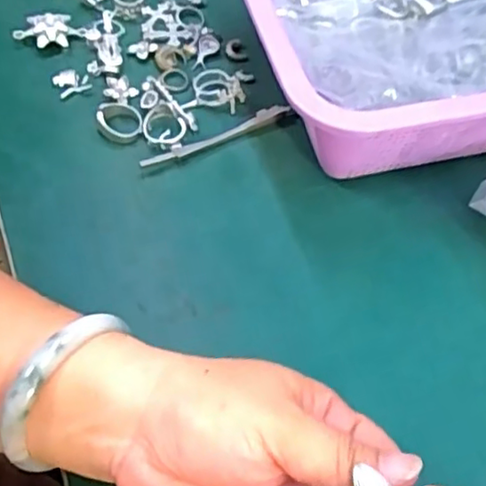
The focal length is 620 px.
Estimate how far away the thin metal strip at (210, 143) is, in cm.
38.7
